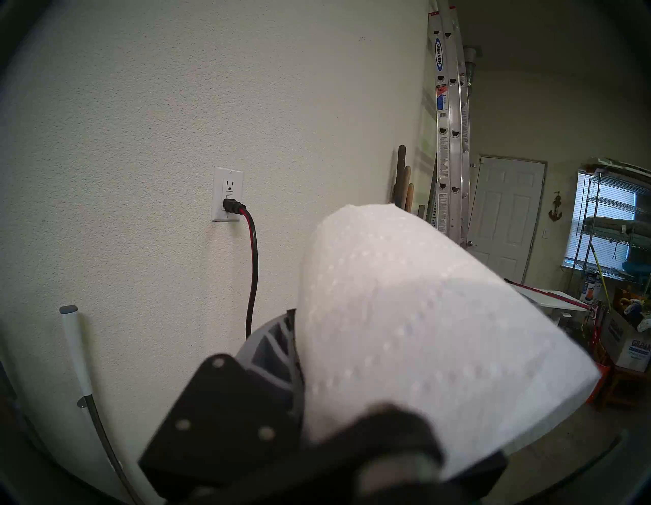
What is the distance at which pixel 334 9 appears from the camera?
2.082 ft

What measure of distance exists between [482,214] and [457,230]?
2366 mm

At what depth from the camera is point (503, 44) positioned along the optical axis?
2.096 m

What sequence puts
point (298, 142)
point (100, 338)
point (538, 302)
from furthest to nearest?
point (538, 302), point (298, 142), point (100, 338)

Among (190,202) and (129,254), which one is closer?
(129,254)

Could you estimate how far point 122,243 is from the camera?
381 millimetres

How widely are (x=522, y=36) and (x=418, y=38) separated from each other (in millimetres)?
1966

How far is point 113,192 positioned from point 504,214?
3.839m

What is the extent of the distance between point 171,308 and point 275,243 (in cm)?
29.8

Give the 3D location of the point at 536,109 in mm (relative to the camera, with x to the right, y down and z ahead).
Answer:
(2705, -1730, 2531)

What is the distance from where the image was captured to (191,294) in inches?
19.96

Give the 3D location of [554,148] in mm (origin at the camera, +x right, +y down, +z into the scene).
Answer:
(2879, -1220, 2504)

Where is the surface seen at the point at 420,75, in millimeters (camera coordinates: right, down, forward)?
(544, -951, 1248)

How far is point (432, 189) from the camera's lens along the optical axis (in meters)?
1.795

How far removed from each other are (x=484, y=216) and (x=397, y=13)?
2.987 m

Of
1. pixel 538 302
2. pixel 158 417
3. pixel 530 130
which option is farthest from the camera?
pixel 530 130

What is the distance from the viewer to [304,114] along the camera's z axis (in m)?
0.652

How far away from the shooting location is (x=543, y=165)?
2632mm

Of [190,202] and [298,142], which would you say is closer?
[190,202]

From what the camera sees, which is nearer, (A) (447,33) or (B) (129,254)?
(B) (129,254)

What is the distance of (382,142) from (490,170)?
9.419 ft

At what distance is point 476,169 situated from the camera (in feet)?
10.318

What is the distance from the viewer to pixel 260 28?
480mm
